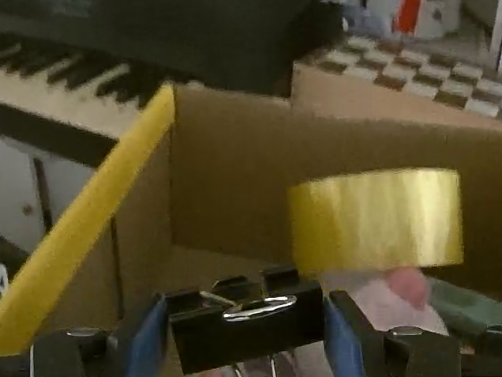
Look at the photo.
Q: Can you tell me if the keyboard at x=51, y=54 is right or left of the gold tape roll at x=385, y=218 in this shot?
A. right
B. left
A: B
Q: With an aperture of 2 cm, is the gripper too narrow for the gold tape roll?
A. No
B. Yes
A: B
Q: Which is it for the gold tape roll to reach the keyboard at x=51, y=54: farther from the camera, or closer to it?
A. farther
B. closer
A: A
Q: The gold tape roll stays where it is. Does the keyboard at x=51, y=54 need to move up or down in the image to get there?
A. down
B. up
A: A
